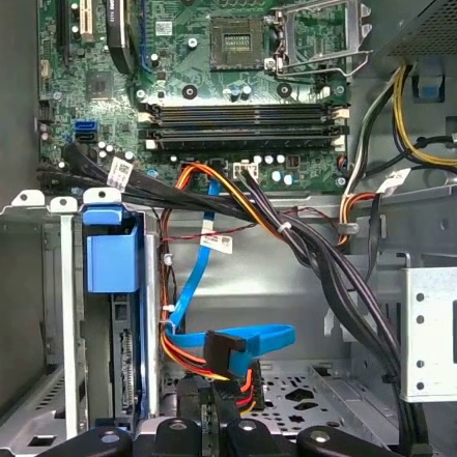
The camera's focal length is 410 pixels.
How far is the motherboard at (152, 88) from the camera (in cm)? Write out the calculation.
True size: about 24.7 cm
Opposite edges: (40, 87), (348, 90)
Apparent size = sqrt((348 - 40)^2 + (90 - 87)^2) = 308 px
Depth = focal length * true size / apparent size = 410 * 24.7 / 308 = 32.9 cm
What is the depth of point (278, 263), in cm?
34.7
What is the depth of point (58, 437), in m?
0.21
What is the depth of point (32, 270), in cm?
31.6
